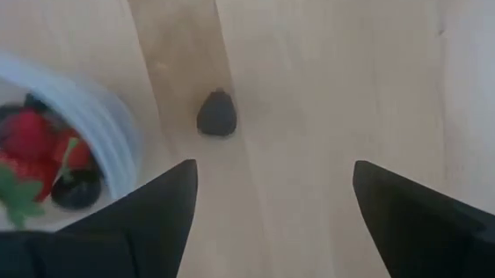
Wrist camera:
1. If I flick the dark fruit located at (75, 193) sideways toward whichever left-or-right border of the image is farthest, does it go right or left?
right
2. Is the bright red fruit located at (28, 142) in the direction the gripper goes when it moves right in the camera image?
no
3. From the camera's perspective, if the gripper moves sideways to knock the bright red fruit located at (28, 142) aside, is the gripper side closest to the bright red fruit located at (28, 142) its left or right?
left
